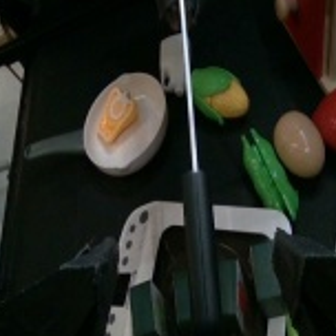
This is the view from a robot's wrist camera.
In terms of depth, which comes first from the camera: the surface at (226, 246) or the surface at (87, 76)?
The surface at (226, 246), by the look of it.

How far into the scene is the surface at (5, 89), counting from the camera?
The surface at (5, 89) sits about 192.3 centimeters away.

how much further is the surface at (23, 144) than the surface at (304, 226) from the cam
The surface at (23, 144) is 19.1 centimeters farther back.

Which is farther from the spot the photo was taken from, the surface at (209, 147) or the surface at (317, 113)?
Probably the surface at (209, 147).

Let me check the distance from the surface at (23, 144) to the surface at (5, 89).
Looks like 156.7 centimeters.

